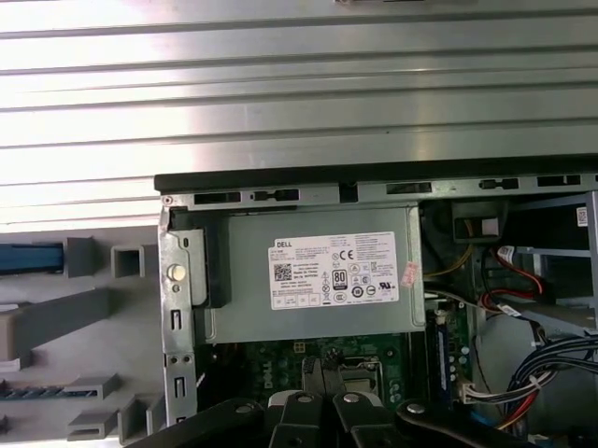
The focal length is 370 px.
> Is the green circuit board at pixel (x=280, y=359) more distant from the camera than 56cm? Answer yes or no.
No
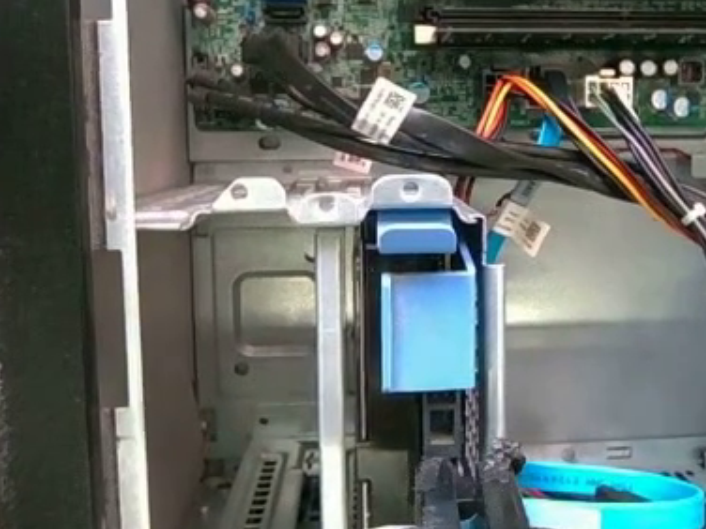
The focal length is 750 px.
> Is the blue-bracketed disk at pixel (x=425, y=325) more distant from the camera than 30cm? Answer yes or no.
No
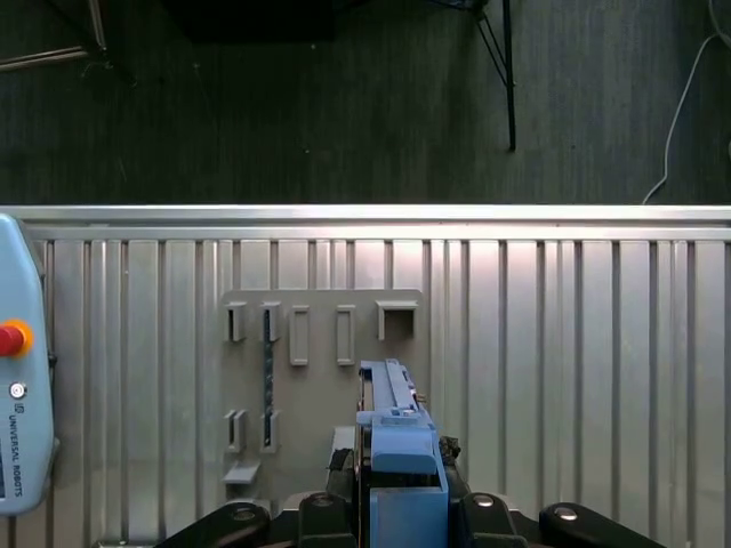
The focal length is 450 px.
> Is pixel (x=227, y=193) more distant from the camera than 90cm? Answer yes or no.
Yes
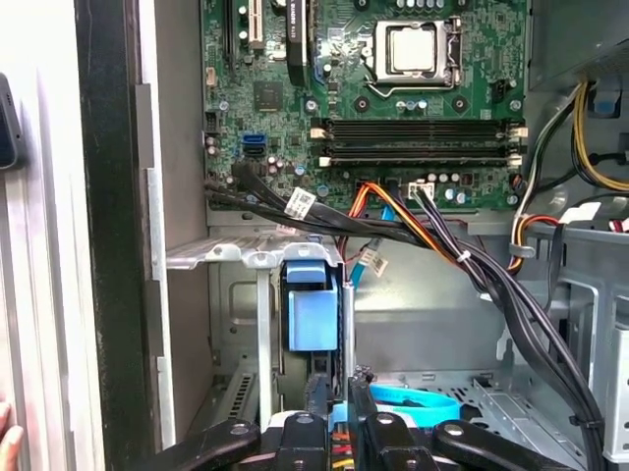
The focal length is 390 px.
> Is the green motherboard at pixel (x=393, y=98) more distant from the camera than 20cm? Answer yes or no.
Yes
